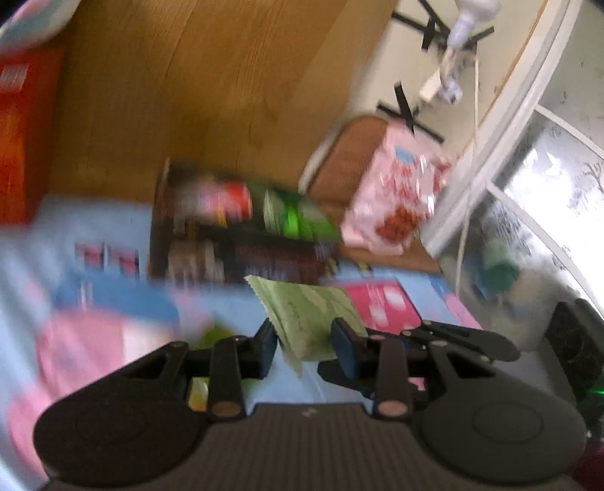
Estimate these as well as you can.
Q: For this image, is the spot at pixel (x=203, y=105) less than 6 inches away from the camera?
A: nope
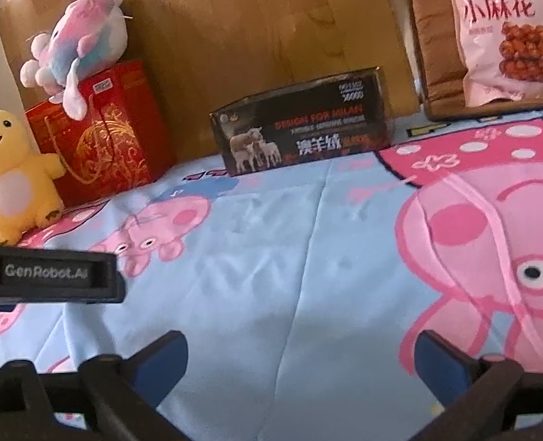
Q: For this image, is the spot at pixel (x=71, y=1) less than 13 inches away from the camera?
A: nope
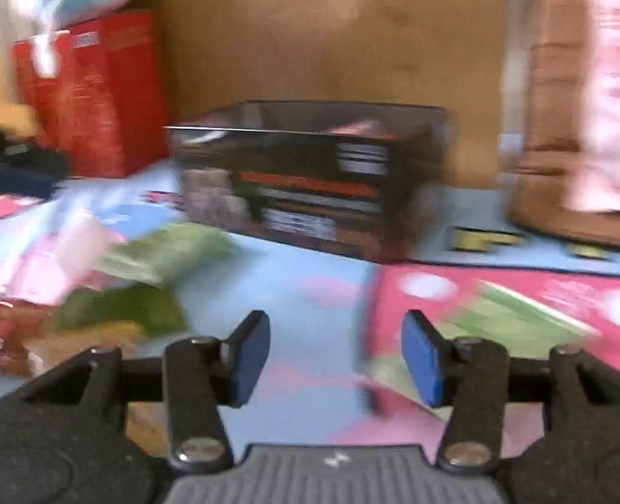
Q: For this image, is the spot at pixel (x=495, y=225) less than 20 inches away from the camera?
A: yep
